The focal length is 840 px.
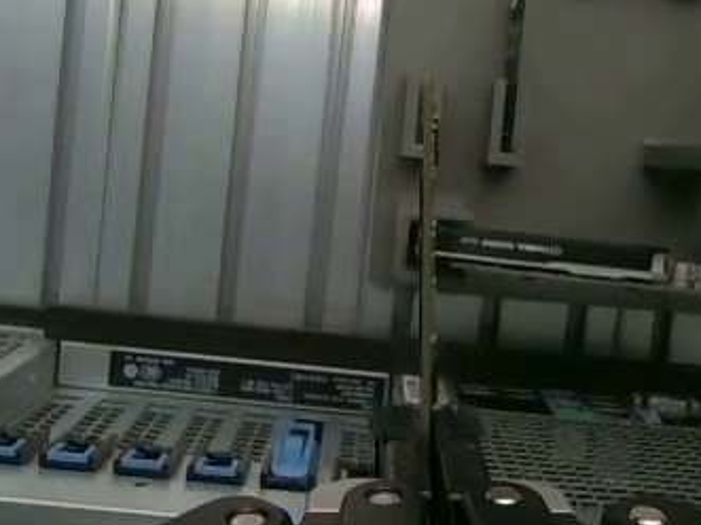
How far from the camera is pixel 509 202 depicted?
14.21 inches

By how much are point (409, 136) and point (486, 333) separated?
0.099 m

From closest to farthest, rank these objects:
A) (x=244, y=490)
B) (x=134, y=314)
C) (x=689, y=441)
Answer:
1. (x=244, y=490)
2. (x=689, y=441)
3. (x=134, y=314)

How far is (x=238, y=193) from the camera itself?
37.3cm

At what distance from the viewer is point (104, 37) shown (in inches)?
14.41

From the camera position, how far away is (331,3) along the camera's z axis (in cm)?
36.2

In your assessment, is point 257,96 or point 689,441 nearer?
point 689,441

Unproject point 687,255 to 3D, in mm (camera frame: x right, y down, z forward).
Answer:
(149, -3, 364)

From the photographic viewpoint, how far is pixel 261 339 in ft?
1.200

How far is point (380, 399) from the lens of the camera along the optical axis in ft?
1.199

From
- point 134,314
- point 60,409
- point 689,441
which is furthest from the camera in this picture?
point 134,314

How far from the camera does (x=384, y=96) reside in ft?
1.179

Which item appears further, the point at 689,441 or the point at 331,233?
the point at 331,233

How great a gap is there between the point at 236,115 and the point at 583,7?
0.160m

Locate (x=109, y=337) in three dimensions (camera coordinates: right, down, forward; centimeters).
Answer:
(-10.3, 3.2, 36.6)

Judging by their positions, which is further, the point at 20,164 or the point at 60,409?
the point at 20,164

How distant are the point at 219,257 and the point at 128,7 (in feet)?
0.387

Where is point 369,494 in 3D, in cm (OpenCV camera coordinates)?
(0.3, 3.1, 11.6)

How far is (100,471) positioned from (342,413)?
0.477 ft

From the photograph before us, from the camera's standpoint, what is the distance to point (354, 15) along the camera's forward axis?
1.188ft

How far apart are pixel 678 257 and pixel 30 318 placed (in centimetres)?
28.7

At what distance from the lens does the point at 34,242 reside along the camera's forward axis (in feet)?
1.240

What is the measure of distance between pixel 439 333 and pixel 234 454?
0.150 metres
